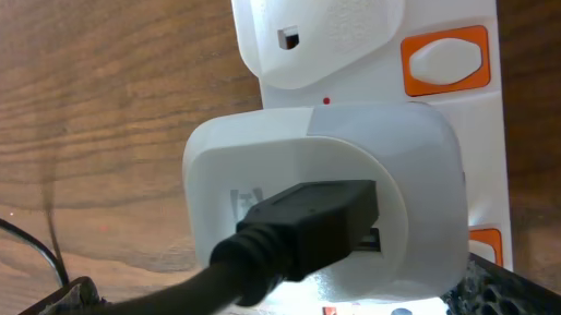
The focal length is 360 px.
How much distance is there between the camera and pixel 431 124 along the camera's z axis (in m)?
0.074

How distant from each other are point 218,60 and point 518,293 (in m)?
0.126

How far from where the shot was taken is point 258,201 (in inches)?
3.35

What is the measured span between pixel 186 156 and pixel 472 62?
7.8 cm

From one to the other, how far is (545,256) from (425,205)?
0.076 meters

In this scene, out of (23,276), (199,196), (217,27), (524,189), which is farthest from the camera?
(23,276)

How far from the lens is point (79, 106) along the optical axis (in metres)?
0.183

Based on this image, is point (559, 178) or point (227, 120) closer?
point (227, 120)

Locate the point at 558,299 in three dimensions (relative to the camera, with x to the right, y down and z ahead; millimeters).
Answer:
(53, 27, 70)

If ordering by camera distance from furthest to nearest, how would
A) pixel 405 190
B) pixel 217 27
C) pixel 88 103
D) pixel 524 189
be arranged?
pixel 88 103
pixel 217 27
pixel 524 189
pixel 405 190

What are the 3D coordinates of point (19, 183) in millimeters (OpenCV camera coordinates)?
(-165, 16, 213)

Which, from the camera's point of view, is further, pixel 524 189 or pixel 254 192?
pixel 524 189

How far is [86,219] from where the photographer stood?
195mm

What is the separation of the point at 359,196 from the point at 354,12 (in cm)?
5.8

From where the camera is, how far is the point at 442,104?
9.6 cm

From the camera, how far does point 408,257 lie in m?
0.073

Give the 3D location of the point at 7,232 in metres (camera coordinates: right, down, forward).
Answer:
(-0.185, 0.051, 0.227)

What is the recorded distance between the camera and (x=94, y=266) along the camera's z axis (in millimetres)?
198

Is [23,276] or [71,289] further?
[23,276]

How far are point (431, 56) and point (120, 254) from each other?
0.177m

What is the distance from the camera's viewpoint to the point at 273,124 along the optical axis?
8.3cm

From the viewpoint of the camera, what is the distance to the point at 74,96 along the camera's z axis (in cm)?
18.3

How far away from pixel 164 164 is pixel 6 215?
5.64 inches
